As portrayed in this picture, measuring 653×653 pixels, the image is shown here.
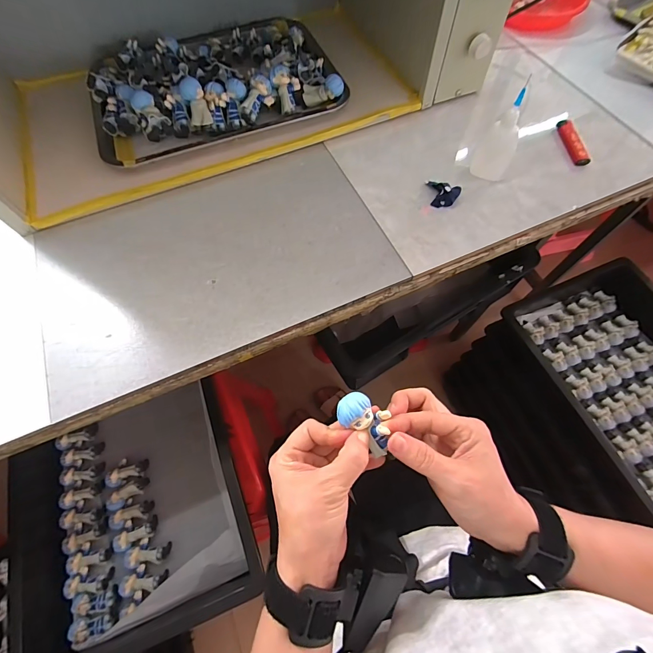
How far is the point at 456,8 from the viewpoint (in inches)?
15.97

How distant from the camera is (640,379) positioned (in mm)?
666

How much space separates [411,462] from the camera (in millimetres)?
240

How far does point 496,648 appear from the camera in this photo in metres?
0.210

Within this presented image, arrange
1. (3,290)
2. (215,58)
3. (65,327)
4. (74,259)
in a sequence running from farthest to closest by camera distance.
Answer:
(215,58)
(3,290)
(74,259)
(65,327)

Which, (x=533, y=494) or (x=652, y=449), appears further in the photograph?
(x=652, y=449)

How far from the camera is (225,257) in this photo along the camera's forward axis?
40.4 cm

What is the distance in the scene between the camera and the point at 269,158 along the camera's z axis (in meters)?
0.468

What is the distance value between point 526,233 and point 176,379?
0.442m

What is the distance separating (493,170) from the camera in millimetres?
429

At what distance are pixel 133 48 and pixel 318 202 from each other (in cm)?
37.4

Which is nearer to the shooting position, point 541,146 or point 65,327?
point 65,327

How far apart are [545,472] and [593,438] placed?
20.9 cm

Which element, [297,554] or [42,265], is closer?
[297,554]

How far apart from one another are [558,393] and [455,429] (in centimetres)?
46.2

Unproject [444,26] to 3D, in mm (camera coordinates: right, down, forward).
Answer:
(145, -370, 417)

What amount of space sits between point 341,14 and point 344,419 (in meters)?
0.706

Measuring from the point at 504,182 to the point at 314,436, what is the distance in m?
0.401

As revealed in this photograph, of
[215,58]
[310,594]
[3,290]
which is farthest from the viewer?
[215,58]

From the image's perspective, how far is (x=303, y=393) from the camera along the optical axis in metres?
1.134

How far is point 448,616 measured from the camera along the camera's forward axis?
0.246m

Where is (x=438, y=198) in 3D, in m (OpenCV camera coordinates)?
(0.141, -0.161, 0.424)

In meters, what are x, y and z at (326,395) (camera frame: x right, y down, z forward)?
(-0.001, 0.212, 1.035)
